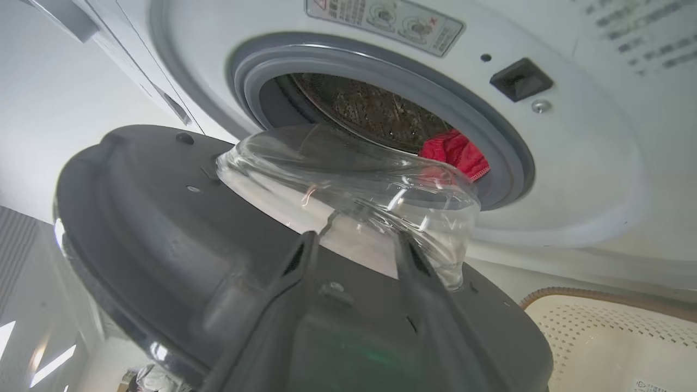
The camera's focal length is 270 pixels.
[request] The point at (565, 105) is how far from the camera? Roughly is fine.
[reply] 129 mm
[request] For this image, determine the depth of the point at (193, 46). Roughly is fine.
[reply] 220 mm
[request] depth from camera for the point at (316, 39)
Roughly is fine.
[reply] 162 mm
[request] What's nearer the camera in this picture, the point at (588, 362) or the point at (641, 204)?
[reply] the point at (641, 204)
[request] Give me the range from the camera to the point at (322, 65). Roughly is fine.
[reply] 181 mm
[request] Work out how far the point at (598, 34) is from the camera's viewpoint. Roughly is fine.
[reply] 89 mm
